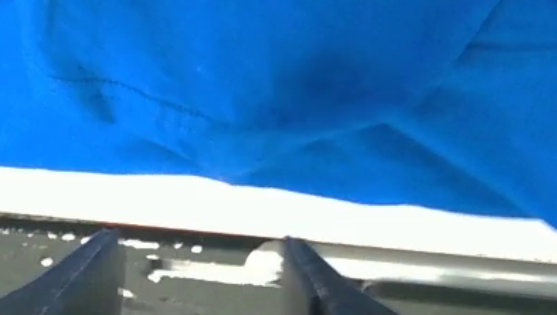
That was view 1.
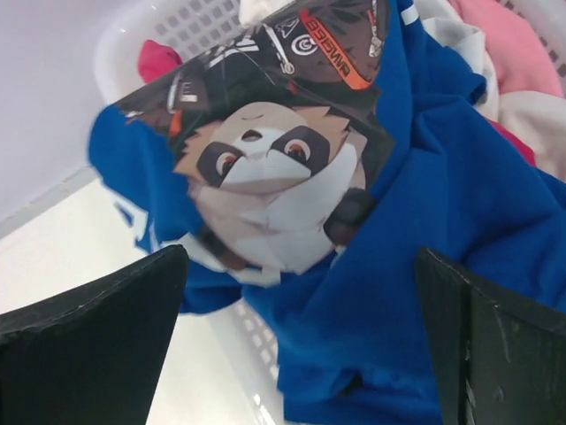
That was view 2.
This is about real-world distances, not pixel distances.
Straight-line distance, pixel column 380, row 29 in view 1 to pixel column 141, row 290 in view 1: 19 cm.
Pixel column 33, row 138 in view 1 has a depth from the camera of 25 cm.
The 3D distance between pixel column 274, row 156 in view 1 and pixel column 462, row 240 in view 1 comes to 9 cm.
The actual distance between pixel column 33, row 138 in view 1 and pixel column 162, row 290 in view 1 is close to 10 cm.
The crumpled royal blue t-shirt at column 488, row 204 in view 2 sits 17 cm from the camera.
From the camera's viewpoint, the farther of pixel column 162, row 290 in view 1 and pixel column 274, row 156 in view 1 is pixel column 162, row 290 in view 1.
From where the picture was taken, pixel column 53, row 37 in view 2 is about 27 cm away.
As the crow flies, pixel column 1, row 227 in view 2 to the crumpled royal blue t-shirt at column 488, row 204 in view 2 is 45 cm.
